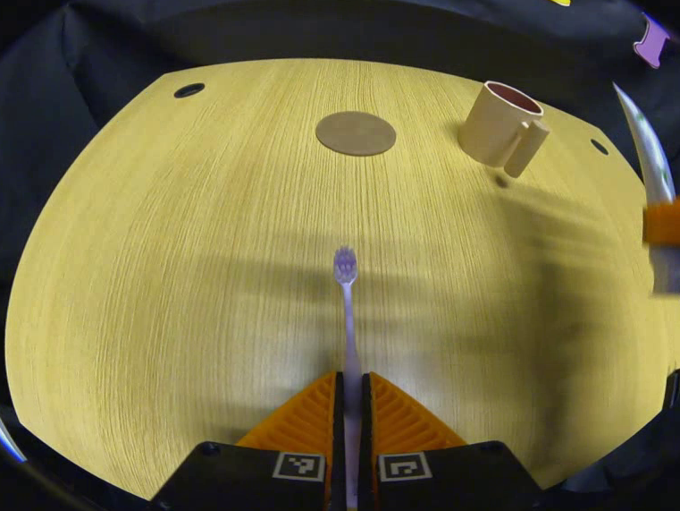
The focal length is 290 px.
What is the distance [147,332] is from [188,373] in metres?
0.051

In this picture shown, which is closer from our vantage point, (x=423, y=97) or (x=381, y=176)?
(x=381, y=176)

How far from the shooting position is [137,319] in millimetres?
182

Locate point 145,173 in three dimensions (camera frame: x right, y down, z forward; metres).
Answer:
(-0.223, -0.106, 0.253)

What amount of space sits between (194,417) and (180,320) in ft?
0.275

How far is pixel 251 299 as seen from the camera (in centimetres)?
19.8

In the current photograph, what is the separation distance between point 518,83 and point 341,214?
49.7 cm

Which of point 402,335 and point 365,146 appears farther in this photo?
point 365,146

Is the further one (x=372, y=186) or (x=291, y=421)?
(x=372, y=186)

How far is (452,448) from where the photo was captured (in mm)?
64

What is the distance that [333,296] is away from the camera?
201 mm

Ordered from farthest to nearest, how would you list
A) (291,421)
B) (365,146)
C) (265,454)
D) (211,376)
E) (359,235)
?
1. (365,146)
2. (359,235)
3. (211,376)
4. (291,421)
5. (265,454)

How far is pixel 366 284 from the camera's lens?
20.8 centimetres

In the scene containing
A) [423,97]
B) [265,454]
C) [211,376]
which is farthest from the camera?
[423,97]

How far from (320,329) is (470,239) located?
0.158 m

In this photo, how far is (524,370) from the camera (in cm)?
17.7

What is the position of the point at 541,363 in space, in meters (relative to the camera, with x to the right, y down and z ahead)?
(0.171, 0.105, 0.179)

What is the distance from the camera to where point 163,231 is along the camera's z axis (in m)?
0.221

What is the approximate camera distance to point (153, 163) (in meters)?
0.260

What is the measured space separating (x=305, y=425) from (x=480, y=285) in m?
0.186

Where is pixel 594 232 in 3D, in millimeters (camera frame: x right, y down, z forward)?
(331, -37, 257)

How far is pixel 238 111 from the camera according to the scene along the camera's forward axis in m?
0.307
